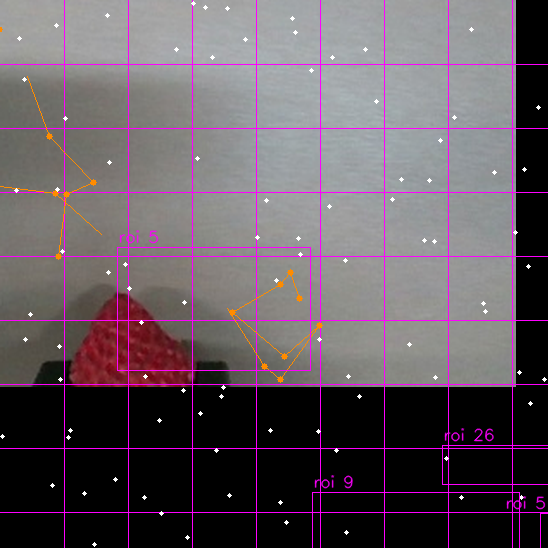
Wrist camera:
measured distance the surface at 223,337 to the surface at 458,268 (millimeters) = 64
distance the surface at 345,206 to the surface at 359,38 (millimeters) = 43
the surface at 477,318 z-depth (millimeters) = 185
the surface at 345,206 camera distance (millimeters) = 175
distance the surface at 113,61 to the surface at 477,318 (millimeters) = 116
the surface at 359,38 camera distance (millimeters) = 171
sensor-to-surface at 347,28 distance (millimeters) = 170
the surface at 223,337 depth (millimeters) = 173
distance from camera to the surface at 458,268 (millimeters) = 182
